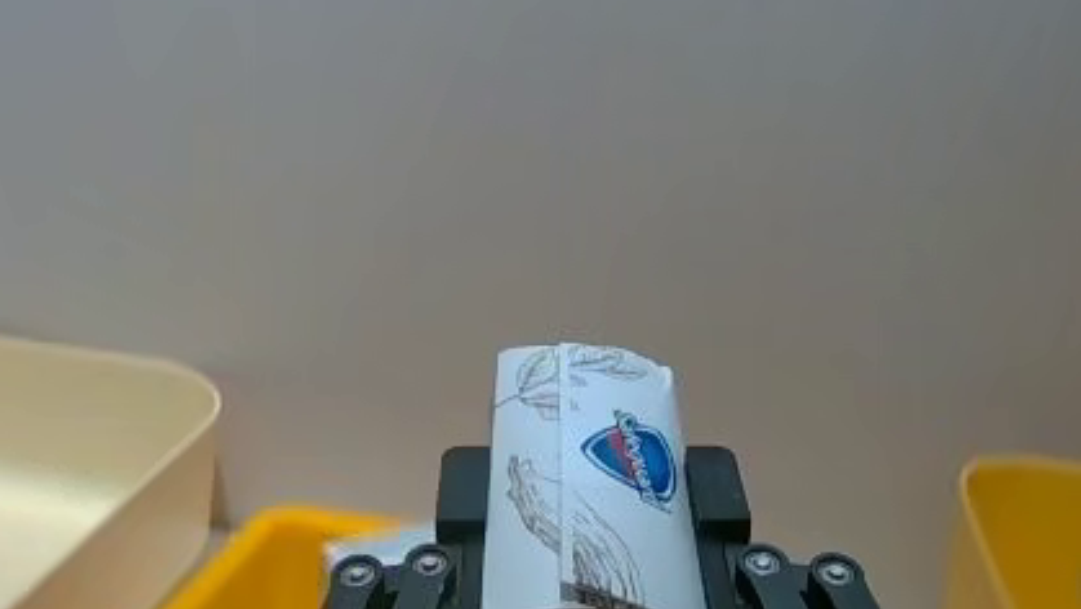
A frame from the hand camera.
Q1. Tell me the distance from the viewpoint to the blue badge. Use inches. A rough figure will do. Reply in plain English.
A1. Looks like 6 inches.

